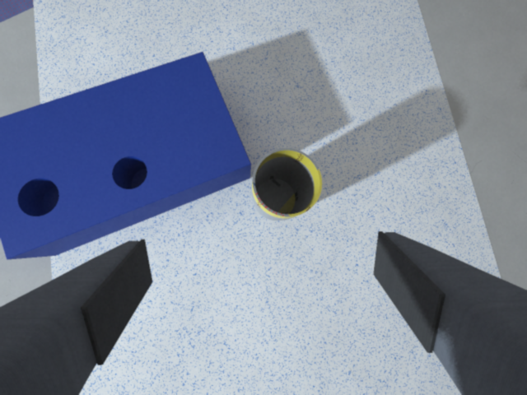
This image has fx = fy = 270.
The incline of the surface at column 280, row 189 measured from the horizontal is 0 degrees.
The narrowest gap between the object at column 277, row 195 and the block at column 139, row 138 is 0.6 cm.
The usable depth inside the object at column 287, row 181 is 6.3 cm.
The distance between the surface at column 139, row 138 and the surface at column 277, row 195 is 10.7 cm.
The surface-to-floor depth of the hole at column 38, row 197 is 2.0 cm.
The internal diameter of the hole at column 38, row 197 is 2.4 cm.
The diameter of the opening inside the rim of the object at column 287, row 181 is 3.7 cm.
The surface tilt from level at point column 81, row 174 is 0 degrees.
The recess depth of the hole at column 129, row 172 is 3.0 cm.
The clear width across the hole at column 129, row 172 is 2.2 cm.
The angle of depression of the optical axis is 80 degrees.
